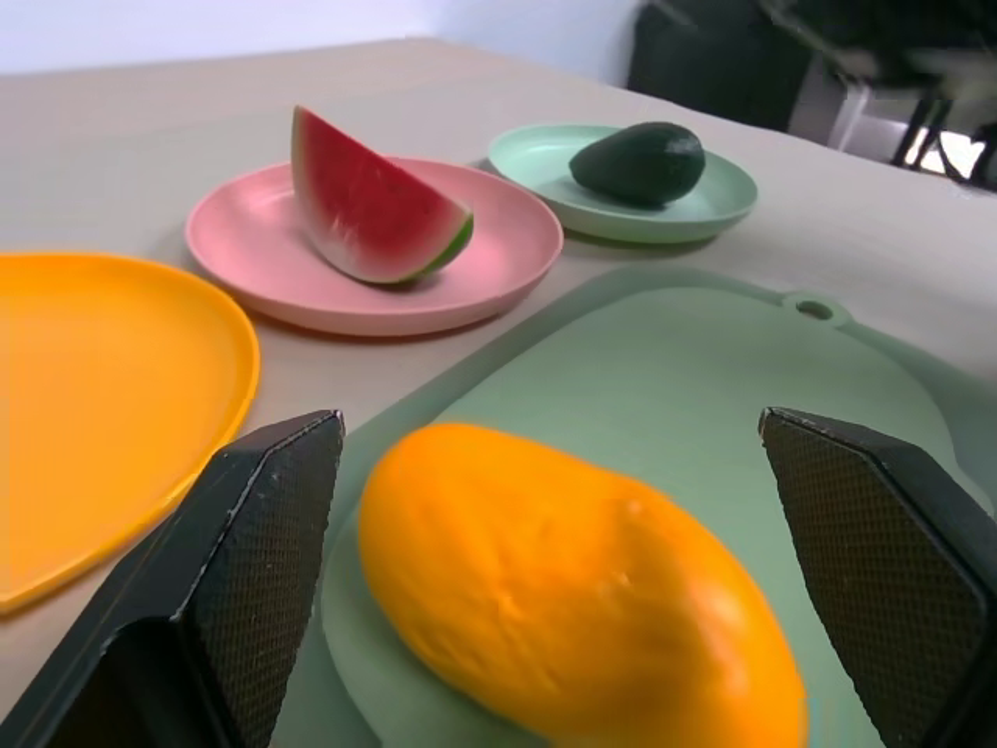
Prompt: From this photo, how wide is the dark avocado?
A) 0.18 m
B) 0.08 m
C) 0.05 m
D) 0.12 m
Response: B) 0.08 m

